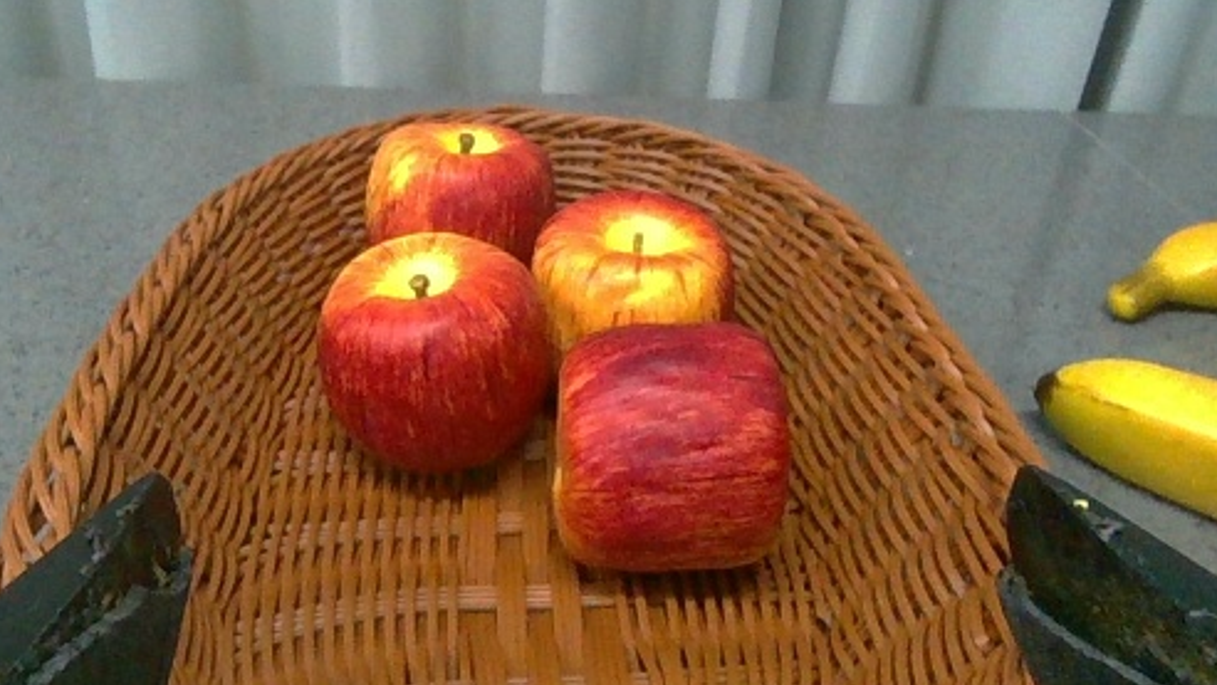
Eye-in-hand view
Identify whichever of the banana at pixel <1176, 433> and the apple at pixel <671, 436> lies farther from the camera. Answer in a sentence.
I'd go with the banana.
Teleop here, how wide is the apple at pixel <671, 436> so I can set the jaws? Tell me briefly.
Best guess: 5.9 cm.
Where along the depth axis is the wicker basket at pixel <406, 681>, counting from the camera? Tell me briefly.
Approximately 25.1 cm.
